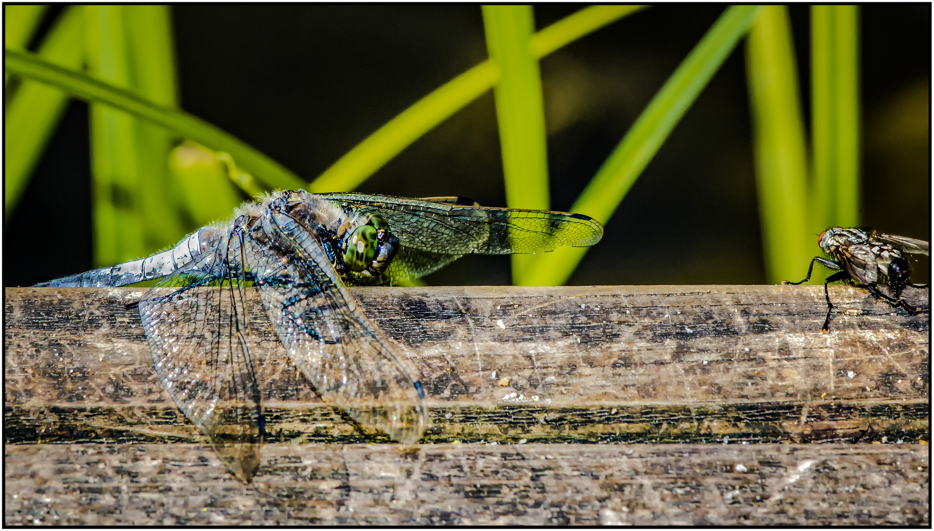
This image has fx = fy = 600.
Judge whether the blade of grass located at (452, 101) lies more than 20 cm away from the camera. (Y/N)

N

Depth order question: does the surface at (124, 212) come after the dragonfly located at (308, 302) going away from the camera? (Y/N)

Y

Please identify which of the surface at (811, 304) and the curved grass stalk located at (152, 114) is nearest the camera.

The surface at (811, 304) is in front.

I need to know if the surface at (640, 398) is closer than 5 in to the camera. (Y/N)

Y

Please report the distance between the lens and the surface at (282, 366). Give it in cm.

It's 6.2 cm away.

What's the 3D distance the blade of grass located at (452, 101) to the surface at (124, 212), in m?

0.060 m

